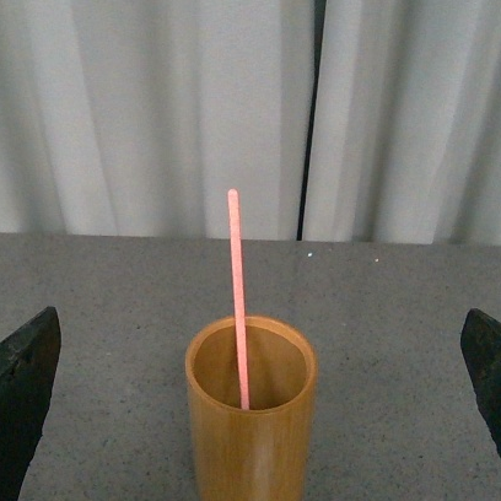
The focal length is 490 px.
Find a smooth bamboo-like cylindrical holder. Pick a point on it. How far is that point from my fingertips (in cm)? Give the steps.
Where the fingertips would meet: at (250, 322), depth ≈ 10.0 cm
Smooth bamboo-like cylindrical holder: at (251, 452), depth ≈ 27.9 cm
Forward = object depth − fingertip depth = 27.9 − 10.0 = 17.9 cm
Right of the fingertips ≈ 1.4 cm
Down from the fingertips ≈ 11.5 cm
Straight-line distance = √(forward² + right² + down²) = √(17.9² + 1.4² + 11.5²) = 21.3 cm
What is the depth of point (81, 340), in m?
0.497
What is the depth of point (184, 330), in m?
0.506
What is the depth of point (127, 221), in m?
0.660
